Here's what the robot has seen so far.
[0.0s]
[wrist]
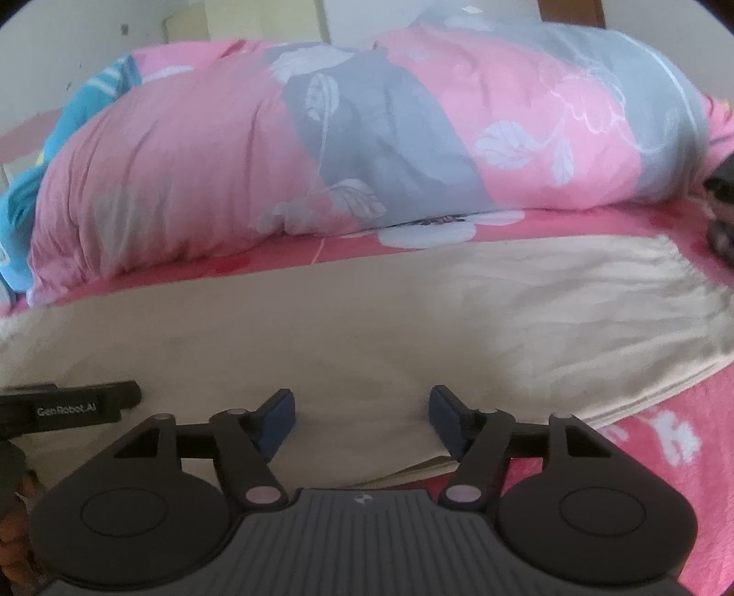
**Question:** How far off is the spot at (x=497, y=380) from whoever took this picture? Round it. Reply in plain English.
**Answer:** Roughly 16 cm.

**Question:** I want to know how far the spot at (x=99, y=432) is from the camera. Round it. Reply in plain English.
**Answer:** Around 15 cm.

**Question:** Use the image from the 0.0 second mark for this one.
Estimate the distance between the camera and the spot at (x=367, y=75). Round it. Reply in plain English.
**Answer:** 28 cm, roughly.

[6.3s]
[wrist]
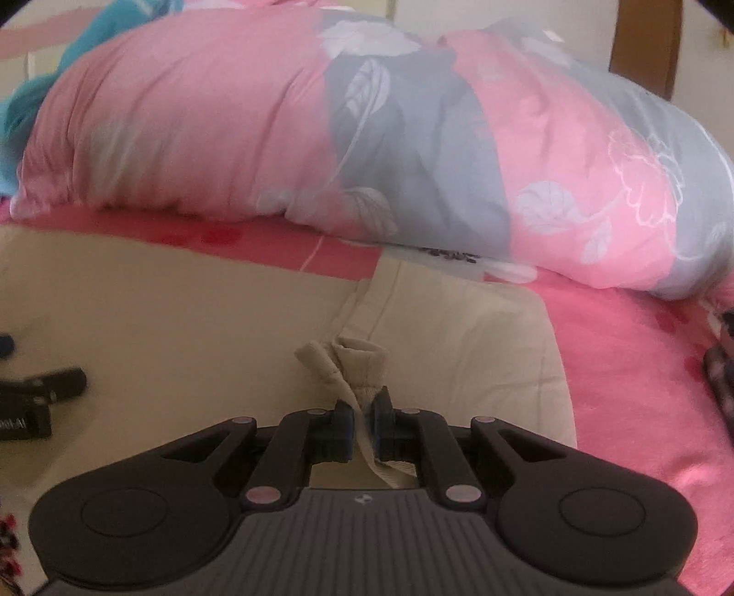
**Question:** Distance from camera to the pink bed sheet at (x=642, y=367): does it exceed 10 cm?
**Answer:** Yes

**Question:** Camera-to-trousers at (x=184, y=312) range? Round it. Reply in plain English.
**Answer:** Close to 21 cm.

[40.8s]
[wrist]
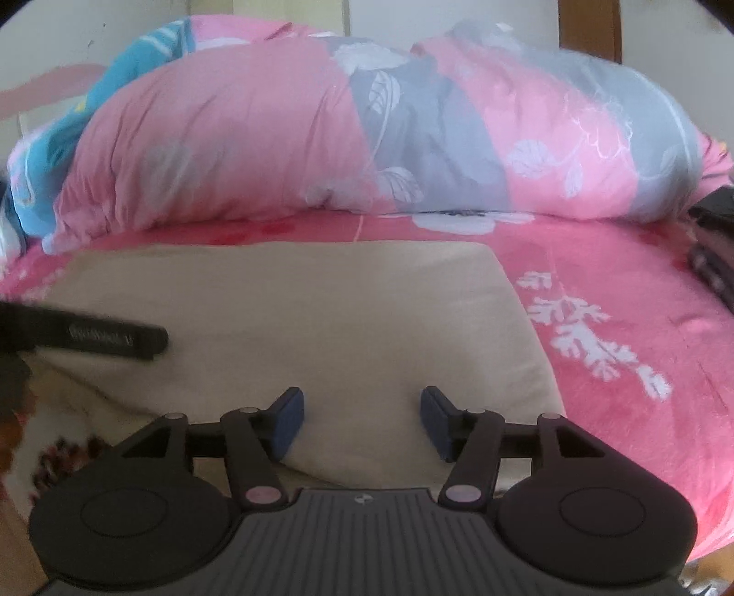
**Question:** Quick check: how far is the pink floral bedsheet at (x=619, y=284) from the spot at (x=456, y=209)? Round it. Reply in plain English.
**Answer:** Just about 23 cm.

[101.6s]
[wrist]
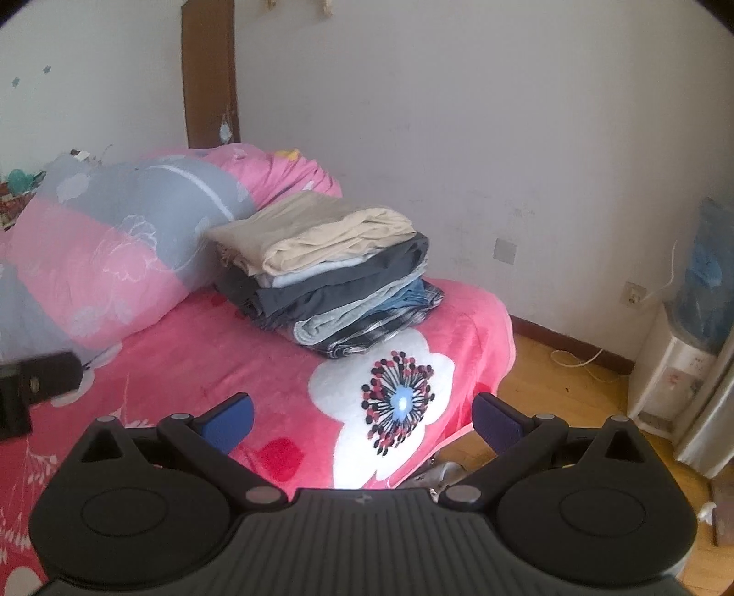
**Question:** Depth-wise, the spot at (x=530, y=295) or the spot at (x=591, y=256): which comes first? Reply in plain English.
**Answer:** Going with the spot at (x=591, y=256).

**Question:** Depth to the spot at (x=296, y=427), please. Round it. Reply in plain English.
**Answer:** 37 cm from the camera.

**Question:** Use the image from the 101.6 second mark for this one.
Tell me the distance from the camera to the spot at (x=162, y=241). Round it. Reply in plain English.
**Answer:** The camera is 52 cm from the spot at (x=162, y=241).

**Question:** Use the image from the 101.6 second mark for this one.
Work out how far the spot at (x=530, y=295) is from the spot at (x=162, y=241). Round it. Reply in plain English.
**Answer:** 131 cm or so.

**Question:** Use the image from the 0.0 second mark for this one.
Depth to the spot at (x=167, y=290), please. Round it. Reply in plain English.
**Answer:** Roughly 29 cm from the viewpoint.

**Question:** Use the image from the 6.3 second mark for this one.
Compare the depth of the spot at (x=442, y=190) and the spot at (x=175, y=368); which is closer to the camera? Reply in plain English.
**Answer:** I'd say the spot at (x=175, y=368).

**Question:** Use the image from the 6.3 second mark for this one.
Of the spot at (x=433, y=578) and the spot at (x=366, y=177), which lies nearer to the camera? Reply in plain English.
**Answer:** It looks like the spot at (x=433, y=578) is nearer.

